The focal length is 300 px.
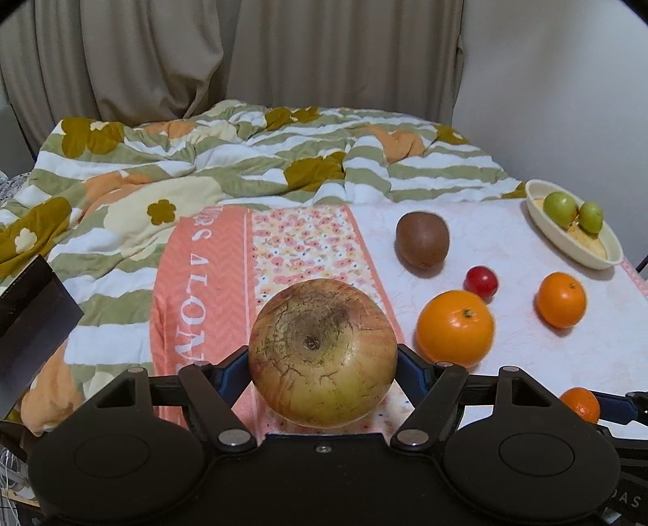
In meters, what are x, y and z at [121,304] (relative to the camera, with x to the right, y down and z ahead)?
(-0.357, 0.039, 0.446)

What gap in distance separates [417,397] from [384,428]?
0.278 ft

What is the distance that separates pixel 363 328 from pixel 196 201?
60.8cm

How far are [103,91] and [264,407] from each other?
4.448ft

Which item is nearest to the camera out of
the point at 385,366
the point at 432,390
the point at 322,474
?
the point at 322,474

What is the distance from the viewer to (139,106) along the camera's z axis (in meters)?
0.92

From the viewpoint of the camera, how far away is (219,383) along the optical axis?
0.352 ft

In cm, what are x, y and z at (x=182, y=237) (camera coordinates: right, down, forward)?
(-14.1, -4.5, 27.6)

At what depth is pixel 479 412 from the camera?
18.0 centimetres

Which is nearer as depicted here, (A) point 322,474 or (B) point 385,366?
(A) point 322,474

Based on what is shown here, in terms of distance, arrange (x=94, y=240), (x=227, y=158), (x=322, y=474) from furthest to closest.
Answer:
1. (x=227, y=158)
2. (x=94, y=240)
3. (x=322, y=474)

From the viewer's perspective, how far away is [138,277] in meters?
0.49

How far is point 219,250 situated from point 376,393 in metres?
0.21

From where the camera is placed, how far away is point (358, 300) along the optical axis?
0.13 metres

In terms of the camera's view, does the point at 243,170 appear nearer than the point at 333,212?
No

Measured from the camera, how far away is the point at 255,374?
126 millimetres

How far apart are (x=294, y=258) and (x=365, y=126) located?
835 mm

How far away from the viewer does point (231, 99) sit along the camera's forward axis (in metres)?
1.11

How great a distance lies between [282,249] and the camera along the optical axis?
282 millimetres

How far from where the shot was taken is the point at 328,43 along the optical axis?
1.02m

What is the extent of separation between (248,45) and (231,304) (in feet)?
4.09

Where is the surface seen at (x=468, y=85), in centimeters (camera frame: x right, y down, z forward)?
(67.3, -92.0, 106.8)
